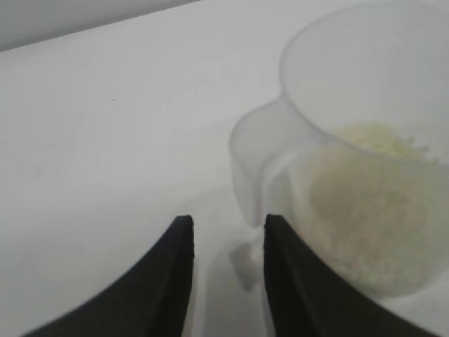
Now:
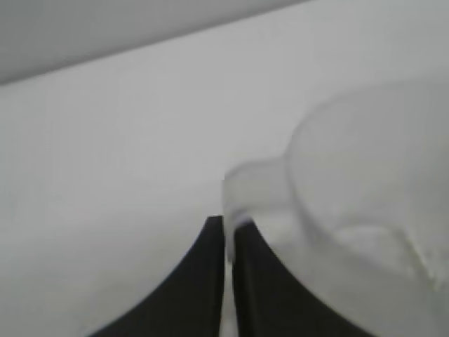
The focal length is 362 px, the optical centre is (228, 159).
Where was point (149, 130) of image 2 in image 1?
[196, 95]
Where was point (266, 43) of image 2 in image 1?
[315, 15]
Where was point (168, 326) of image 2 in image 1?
on the gripper
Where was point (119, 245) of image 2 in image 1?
[170, 200]
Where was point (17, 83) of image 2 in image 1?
[68, 47]
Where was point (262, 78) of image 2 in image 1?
[310, 50]
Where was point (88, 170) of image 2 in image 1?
[138, 130]
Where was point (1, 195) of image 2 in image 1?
[58, 149]
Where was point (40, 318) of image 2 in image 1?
[98, 260]
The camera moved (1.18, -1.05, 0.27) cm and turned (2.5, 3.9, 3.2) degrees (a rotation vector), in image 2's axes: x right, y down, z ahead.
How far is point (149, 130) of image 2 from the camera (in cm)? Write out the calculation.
Match in image 1: (196, 95)
Lens distortion: small
Corrected for the turn = (196, 95) rotated by (-2.5, -3.9, -3.2) degrees = (168, 113)
Disparity in x = 168 - 149 = 19 px
Pixels from centre = 168 - 228 = -60 px
Depth = (focal length * move right - pixels from centre * move ahead) / disparity = (362 * 1.18 - (-60) * 0.27) / 19 = (427.16 - (-16.2)) / 19 = 443.36 / 19 = 23.3 cm
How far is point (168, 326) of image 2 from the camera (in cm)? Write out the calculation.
Match in image 1: it moves with the camera, so can't triangulate
Depth: about 6.3 cm
